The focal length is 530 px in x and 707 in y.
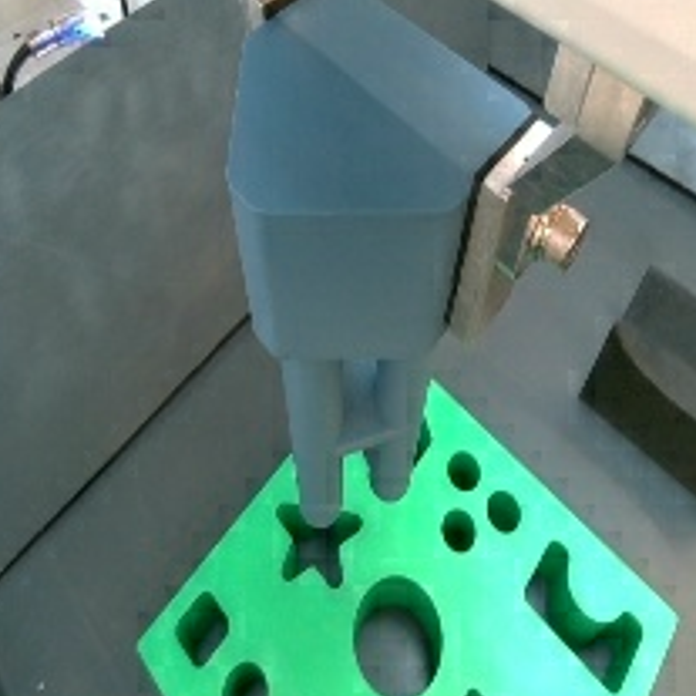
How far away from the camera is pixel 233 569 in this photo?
12.87 inches

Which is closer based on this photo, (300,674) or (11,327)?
(300,674)

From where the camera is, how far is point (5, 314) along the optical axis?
0.341m

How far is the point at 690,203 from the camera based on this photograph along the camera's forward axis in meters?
0.521

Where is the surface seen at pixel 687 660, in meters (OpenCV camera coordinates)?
(0.218, 0.151, 0.344)

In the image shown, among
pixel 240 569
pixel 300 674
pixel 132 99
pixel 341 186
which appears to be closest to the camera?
pixel 341 186

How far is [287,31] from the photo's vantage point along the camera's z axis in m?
0.139

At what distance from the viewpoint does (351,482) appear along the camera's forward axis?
349mm

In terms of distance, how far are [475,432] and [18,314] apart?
314 mm

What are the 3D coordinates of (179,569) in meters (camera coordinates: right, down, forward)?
(-0.119, 0.118, 0.377)

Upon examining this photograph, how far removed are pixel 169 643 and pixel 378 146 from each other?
0.899 feet

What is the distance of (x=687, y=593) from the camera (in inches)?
14.21

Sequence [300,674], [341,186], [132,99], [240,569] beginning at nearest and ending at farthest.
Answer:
[341,186] → [300,674] → [240,569] → [132,99]

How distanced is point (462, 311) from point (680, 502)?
34.0 centimetres

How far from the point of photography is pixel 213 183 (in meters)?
0.441

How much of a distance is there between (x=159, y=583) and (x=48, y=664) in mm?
78

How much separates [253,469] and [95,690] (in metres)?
0.148

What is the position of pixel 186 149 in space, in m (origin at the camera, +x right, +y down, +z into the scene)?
(-0.132, -0.122, 0.425)

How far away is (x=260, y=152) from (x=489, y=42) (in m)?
0.580

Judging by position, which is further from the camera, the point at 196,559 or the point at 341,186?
the point at 196,559

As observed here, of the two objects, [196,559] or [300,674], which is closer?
[300,674]

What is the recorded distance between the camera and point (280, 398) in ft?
1.426

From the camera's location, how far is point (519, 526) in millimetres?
334
